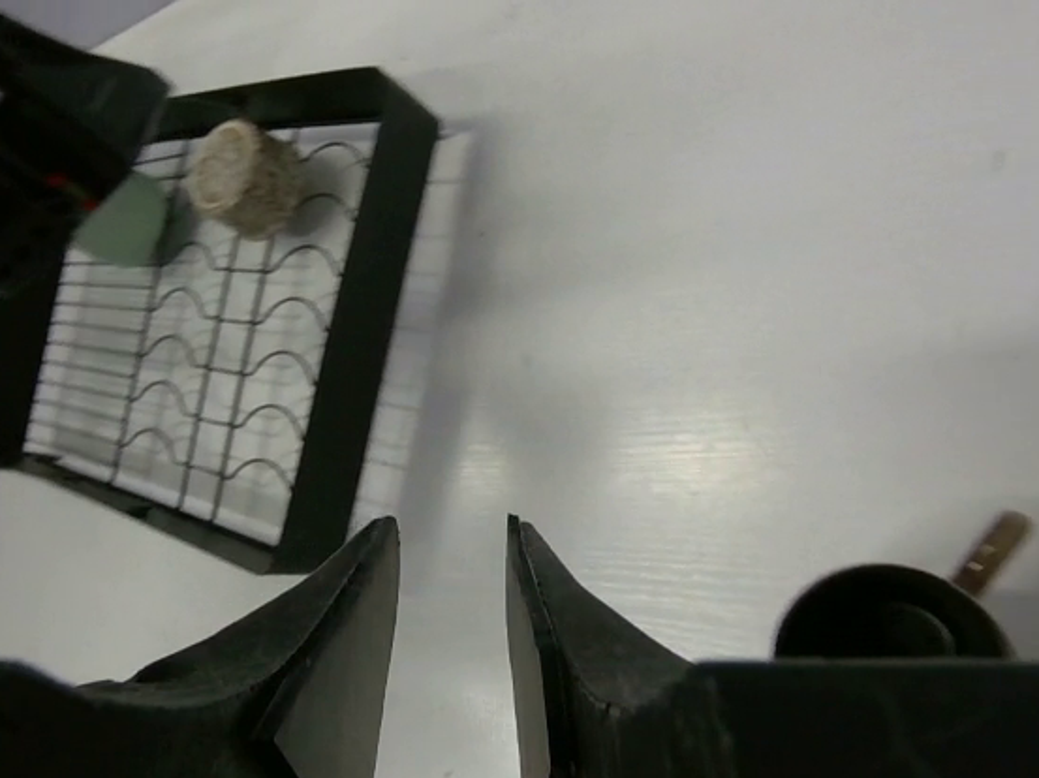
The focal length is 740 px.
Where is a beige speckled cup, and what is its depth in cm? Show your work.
Position in the image: (245, 183)
Edges: (197, 153), (297, 206)
Size in pixels = sqrt((297 - 197)^2 + (206 - 153)^2) = 113 px
Real size ≈ 7.6 cm
Distance from the camera = focal length * real size / size in pixels = 740 * 7.6 / 113 = 49.8 cm
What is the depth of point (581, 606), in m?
0.099
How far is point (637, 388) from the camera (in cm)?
36.9
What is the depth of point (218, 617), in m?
0.516
